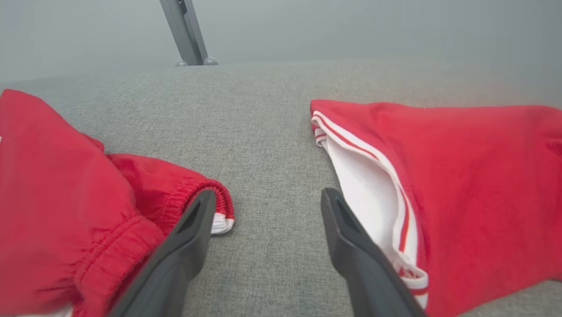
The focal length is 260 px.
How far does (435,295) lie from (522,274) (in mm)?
49

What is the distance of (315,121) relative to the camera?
208mm

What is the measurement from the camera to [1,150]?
18.5 centimetres

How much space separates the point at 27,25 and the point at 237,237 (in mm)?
864

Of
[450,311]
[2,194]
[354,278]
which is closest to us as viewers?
[354,278]

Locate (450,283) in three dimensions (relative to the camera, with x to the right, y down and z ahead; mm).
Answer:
(85, 63, 132)

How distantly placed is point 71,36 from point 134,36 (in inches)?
7.10

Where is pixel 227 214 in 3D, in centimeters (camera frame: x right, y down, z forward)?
(-3.7, 3.8, 17.4)

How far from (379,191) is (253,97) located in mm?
174

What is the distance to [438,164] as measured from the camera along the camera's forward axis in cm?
16.5

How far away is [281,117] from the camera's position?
0.254 m

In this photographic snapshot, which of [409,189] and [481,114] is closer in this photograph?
[409,189]

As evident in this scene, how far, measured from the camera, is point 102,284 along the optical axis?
10.0cm

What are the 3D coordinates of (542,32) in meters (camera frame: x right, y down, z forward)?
(0.481, -0.232, 0.500)

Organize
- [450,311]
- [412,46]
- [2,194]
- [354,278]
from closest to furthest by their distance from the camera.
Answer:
[354,278] → [450,311] → [2,194] → [412,46]

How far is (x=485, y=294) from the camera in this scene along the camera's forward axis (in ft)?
0.431

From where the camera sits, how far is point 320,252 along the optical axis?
163mm

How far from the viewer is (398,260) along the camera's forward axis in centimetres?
12.7

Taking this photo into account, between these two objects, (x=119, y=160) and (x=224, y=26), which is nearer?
(x=119, y=160)

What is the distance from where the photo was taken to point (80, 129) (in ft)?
0.909

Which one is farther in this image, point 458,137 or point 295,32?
point 295,32

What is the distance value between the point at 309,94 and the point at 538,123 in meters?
0.179

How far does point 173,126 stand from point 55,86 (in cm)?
27.7
